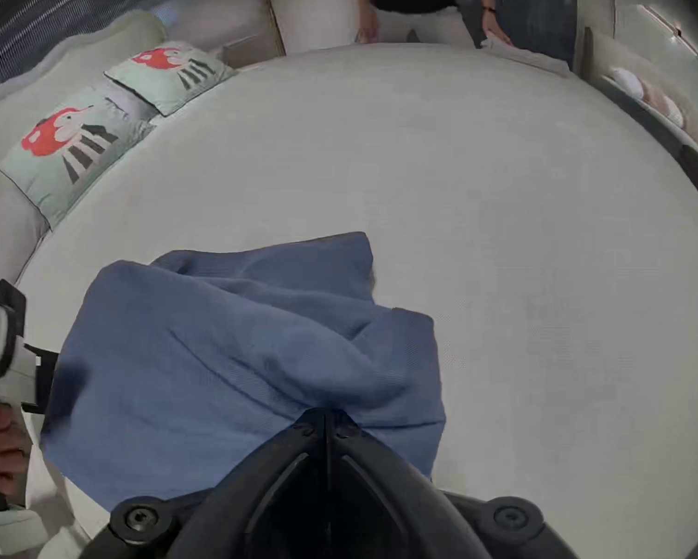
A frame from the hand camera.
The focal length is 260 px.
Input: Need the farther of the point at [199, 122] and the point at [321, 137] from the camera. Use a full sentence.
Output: Out of the point at [199, 122] and the point at [321, 137], the one further from the camera is the point at [199, 122].
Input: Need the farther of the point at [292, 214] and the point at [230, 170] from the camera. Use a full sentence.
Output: Out of the point at [292, 214] and the point at [230, 170], the one further from the camera is the point at [230, 170].
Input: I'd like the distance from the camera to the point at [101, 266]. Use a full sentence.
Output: Relative to the camera, the point at [101, 266] sits at a depth of 217 mm.
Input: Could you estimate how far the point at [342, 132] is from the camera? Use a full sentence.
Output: The estimated depth of the point at [342, 132] from the camera is 268 mm.
